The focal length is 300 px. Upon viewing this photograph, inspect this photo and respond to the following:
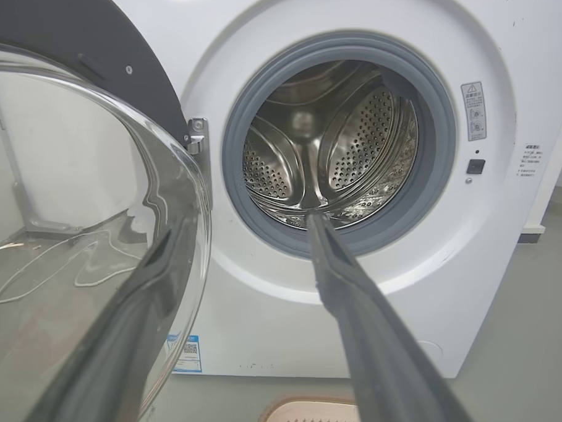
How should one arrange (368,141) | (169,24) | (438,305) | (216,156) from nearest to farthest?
(169,24) < (216,156) < (438,305) < (368,141)

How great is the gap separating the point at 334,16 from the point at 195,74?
0.618 ft

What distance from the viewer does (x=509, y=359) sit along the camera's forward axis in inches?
29.39

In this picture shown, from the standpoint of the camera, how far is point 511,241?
51.0 cm

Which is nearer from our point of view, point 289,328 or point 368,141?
point 289,328

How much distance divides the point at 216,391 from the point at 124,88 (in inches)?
24.15

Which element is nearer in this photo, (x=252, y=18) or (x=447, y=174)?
(x=252, y=18)

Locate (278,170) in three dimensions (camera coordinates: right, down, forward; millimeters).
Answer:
(-7, -113, 844)

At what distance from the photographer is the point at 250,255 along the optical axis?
1.703 ft

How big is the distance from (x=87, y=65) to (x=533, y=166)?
0.568 m

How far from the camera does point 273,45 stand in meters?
0.384

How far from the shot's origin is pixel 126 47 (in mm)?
258

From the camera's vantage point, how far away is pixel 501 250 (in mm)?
517

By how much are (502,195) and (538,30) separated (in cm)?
21.9

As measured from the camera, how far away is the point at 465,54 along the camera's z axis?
39.9 centimetres

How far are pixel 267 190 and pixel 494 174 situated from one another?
1.728 ft

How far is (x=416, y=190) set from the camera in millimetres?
498

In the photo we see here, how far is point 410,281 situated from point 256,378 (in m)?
0.385

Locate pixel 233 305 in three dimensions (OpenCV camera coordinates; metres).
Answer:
(-0.085, 0.170, 0.544)

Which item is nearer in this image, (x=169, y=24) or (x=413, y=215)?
(x=169, y=24)

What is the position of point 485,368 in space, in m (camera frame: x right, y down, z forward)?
(0.468, 0.360, 0.721)

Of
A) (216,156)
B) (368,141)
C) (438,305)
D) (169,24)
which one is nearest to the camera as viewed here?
(169,24)

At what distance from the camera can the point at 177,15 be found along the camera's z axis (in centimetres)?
34.4
